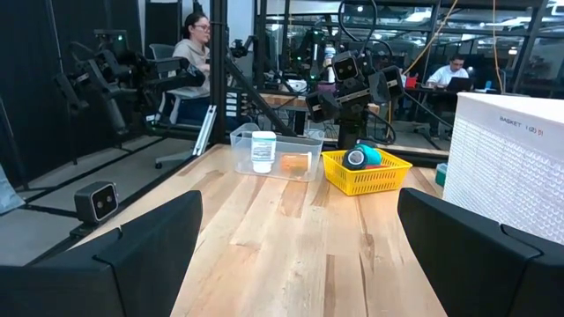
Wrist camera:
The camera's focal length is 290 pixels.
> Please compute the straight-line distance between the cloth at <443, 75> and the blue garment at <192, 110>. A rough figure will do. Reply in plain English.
Roughly 3.1 m.
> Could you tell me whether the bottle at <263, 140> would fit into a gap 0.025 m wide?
no
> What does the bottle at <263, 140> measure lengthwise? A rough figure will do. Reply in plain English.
It measures roughly 0.1 m.
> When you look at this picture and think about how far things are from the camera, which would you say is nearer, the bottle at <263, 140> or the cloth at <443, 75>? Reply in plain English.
The bottle is nearer.
